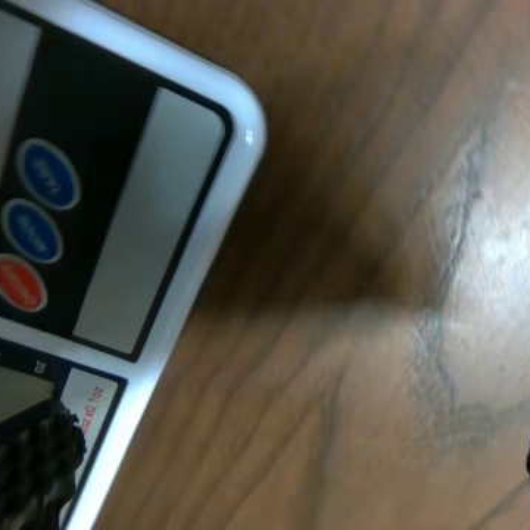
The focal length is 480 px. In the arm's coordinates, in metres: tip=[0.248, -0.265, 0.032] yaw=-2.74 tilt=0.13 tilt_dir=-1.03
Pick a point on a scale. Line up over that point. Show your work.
Scale: pixel (50, 147)
Spot straight below the gripper: (310, 336)
Offset right in the image ≈ -0.053 m
Offset up in the image ≈ 0.053 m
Image right, in the arm's axes = (cos(yaw), sin(yaw)) = (cos(-2.74), sin(-2.74)) = (-0.920, -0.391)
Image up, in the arm's axes = (-sin(yaw), cos(yaw)) = (0.391, -0.920)
Move = offset right × image right + offset up × image up = -0.053 × (-0.920, -0.391) + 0.053 × (0.391, -0.920) = (0.069, -0.028) m
Goal = tip + move = (0.248, -0.265) + (0.069, -0.028) = (0.317, -0.293) m
Length of the move = √(0.069² + (-0.028)²) = 0.074 m
Lined up before moving (within 0.02 m)? 0.074 ≥ 0.02, so no
